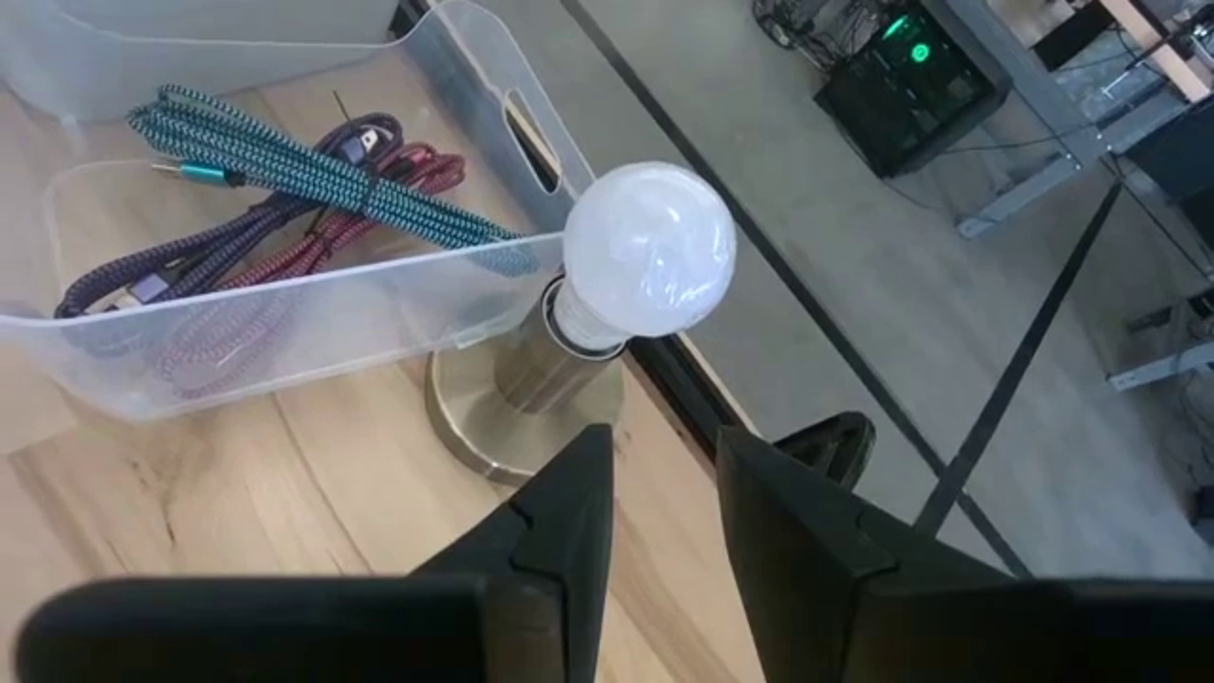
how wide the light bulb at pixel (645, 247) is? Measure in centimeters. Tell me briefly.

Maybe 5.7 centimetres.

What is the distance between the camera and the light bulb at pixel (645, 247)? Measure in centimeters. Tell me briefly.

About 19.3 centimetres from the camera.

